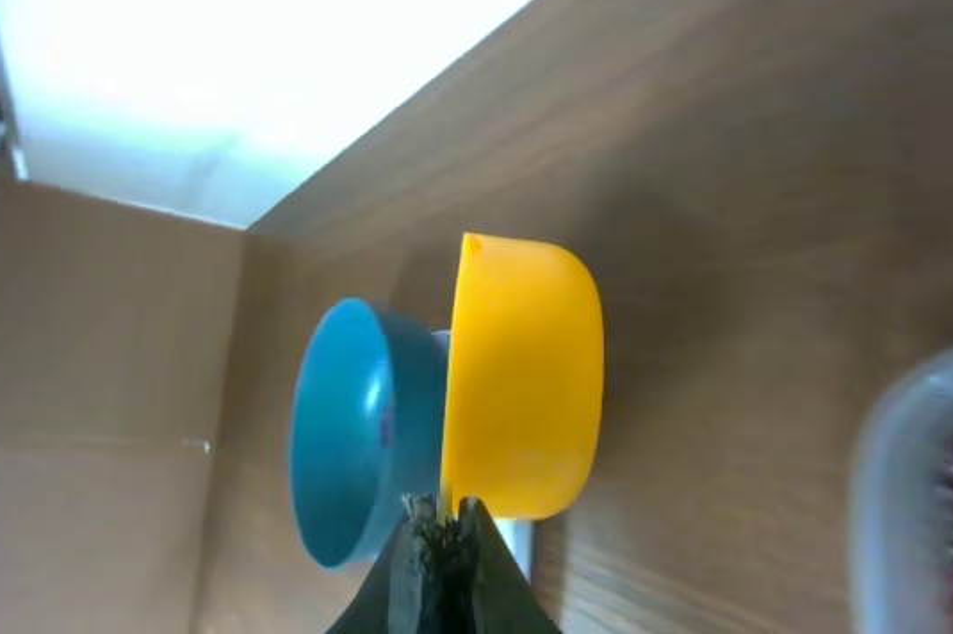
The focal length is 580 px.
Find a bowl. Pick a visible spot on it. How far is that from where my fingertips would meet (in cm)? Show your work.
Where the fingertips would meet: pixel (453, 525), depth ≈ 9.5 cm
Bowl: pixel (366, 440), depth ≈ 44.6 cm
Forward = object depth − fingertip depth = 44.6 − 9.5 = 35.1 cm
Right of the fingertips ≈ -6.8 cm
Down from the fingertips ≈ 6.4 cm
Straight-line distance = √(forward² + right² + down²) = √(35.1² + (-6.8)² + 6.4²) = 36.3 cm
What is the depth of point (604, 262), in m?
0.340
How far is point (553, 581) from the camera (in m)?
0.331
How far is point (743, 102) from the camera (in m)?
0.281
